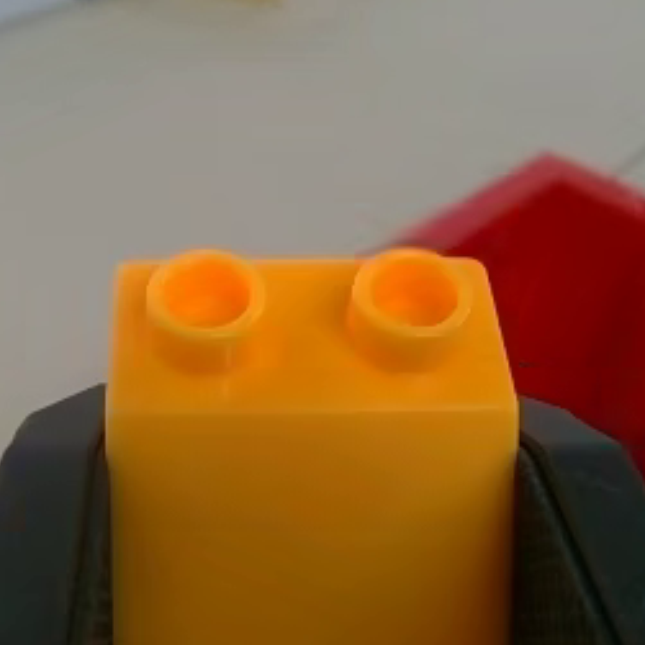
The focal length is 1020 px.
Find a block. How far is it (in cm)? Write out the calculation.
Pixel: (312, 409)
Edges: (112, 486), (513, 475)
Size in pixels = √((513 − 112)² + (486 − 475)²) = 401 px
Actual size ≈ 3.0 cm
Depth = focal length × actual size / size in pixels = 1020 × 3.0 / 401 = 7.6 cm
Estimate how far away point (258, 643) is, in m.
0.079
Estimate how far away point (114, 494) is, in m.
0.079
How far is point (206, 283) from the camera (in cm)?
8.3
